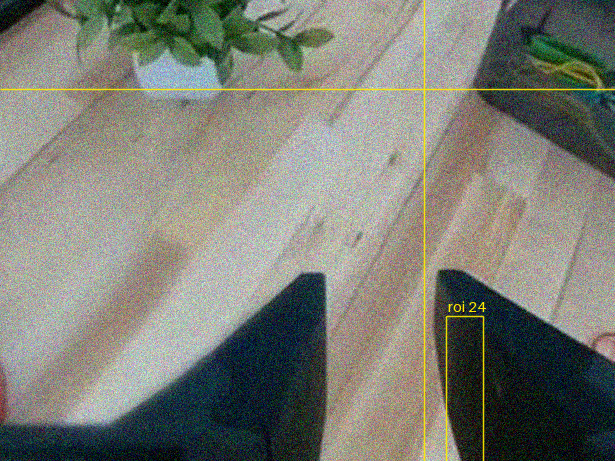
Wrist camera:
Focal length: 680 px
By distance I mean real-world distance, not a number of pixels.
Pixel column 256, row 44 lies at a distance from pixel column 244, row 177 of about 0.101 meters.
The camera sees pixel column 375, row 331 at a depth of 0.425 meters.
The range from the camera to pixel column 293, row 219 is 0.460 meters.
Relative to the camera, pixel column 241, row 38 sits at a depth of 0.402 meters.
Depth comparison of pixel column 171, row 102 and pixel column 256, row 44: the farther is pixel column 171, row 102.
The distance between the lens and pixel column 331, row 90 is 0.530 meters.
